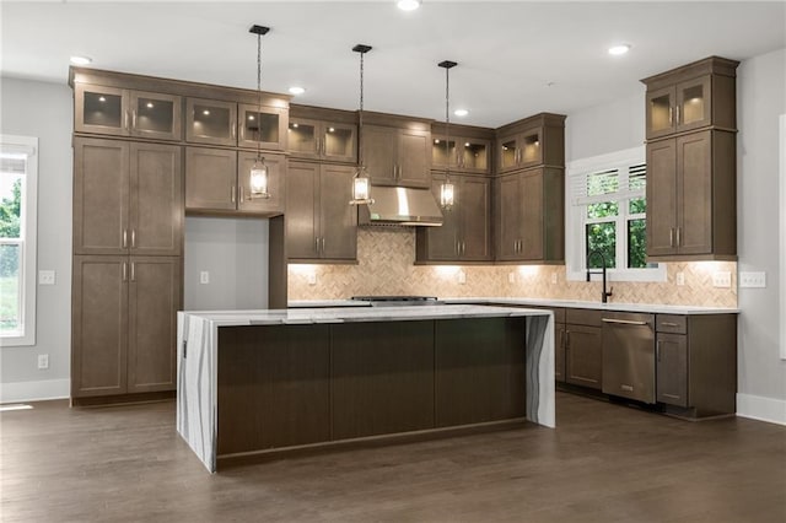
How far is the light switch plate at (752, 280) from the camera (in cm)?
528.5
